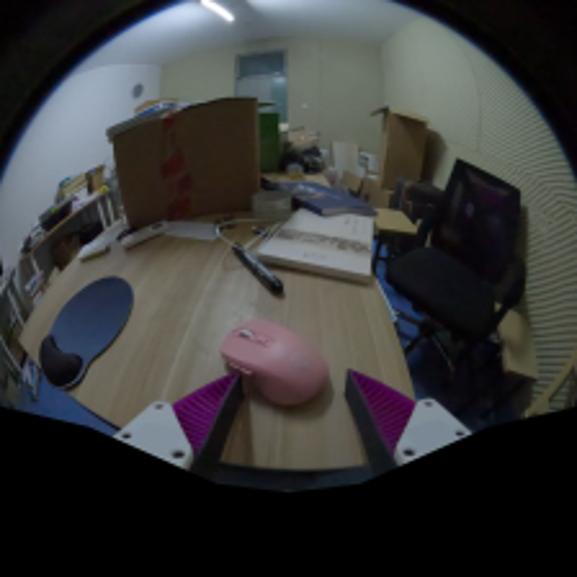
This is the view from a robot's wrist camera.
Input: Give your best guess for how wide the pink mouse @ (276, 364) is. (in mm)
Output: 57 mm
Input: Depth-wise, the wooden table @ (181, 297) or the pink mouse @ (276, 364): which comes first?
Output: The pink mouse
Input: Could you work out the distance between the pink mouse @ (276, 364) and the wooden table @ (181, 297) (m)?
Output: 0.199 m
